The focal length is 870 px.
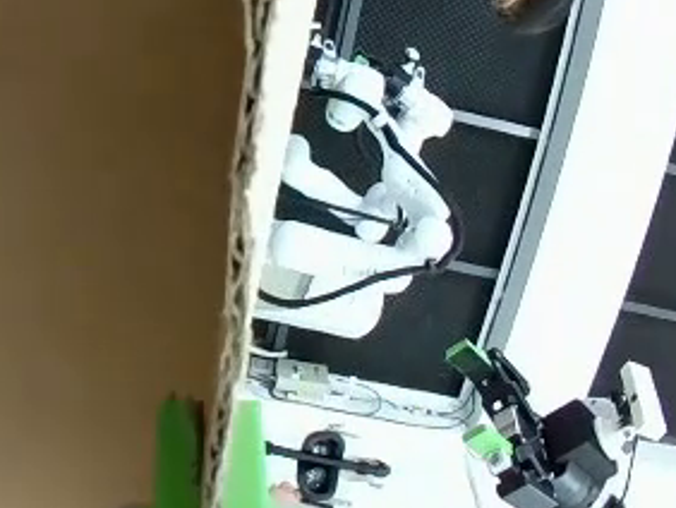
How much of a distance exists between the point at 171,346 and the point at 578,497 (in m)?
0.602

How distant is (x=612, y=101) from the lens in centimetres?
475.4

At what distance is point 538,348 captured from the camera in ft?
17.276

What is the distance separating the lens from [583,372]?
17.607 ft

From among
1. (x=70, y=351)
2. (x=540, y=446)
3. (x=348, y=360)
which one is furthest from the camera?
(x=348, y=360)

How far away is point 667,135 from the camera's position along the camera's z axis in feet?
15.917

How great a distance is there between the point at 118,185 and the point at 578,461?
2.006ft

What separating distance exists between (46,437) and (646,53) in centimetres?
494.7

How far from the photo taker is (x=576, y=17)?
187.04 inches

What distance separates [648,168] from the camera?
4919 millimetres

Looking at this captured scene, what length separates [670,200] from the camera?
508.9cm

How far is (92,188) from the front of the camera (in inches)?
8.14

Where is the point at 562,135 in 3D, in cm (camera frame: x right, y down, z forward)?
(130.5, -66.4, 488.2)

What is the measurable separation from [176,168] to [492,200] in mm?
5036

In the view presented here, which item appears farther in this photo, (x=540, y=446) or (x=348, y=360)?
(x=348, y=360)

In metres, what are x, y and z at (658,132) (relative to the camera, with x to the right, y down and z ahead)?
(1.894, -0.680, 4.846)

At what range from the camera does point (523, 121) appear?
5012 millimetres

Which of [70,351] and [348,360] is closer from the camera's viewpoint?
[70,351]

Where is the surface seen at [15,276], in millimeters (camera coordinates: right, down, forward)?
(-84, 6, 217)

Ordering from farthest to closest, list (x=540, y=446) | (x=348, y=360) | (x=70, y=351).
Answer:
(x=348, y=360) → (x=540, y=446) → (x=70, y=351)

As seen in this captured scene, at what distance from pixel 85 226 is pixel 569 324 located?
5.260 metres

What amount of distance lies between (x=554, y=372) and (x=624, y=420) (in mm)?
4780
